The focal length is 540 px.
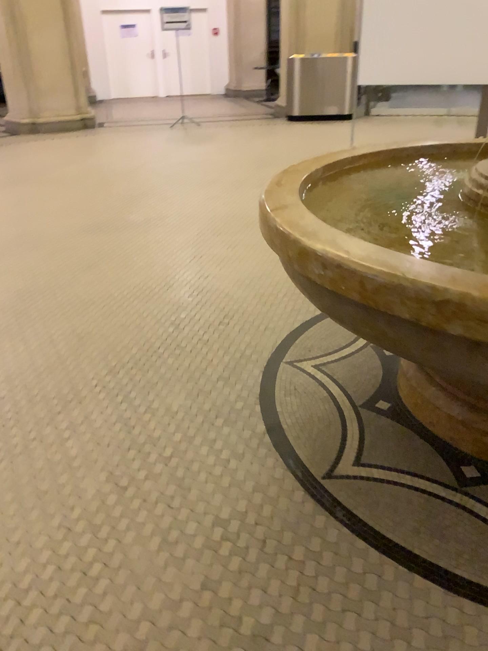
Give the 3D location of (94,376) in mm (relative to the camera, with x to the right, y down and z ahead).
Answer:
(-632, 246, 2281)

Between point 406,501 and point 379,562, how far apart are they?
249 millimetres

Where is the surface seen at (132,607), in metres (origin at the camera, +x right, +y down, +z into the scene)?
(-0.28, 0.72, 1.34)

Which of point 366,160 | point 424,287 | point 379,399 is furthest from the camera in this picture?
point 366,160

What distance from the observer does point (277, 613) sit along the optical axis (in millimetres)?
1314

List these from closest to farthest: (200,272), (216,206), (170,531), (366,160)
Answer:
1. (170,531)
2. (366,160)
3. (200,272)
4. (216,206)

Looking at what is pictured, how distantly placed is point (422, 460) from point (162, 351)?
1224mm

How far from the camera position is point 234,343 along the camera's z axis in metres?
2.51

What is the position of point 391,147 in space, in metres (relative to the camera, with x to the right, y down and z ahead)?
(0.68, -0.78, 2.46)

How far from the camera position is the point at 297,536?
4.96 ft

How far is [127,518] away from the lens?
62.5 inches

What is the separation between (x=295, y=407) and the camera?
206cm

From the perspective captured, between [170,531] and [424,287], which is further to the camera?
[170,531]

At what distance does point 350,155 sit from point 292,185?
1.77 ft

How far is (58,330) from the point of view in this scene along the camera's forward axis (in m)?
2.67

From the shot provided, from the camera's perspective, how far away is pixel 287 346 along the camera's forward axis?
237 centimetres

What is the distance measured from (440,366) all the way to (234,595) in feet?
2.51

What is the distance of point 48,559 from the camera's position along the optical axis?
4.81 ft

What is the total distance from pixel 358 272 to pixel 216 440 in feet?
3.08

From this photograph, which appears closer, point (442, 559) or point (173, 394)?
point (442, 559)

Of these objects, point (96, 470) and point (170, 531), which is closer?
point (170, 531)

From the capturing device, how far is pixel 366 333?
1.33 metres

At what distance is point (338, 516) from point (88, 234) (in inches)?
122
